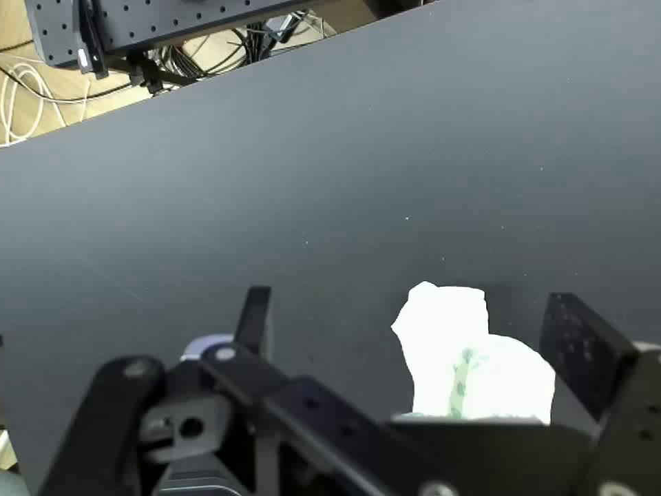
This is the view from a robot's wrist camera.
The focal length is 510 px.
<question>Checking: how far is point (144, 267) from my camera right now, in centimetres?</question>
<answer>65.9</answer>
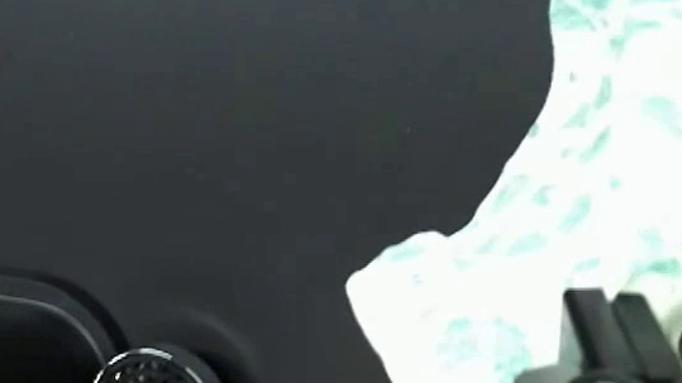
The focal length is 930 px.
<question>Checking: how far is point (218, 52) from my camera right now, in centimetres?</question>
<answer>53.2</answer>
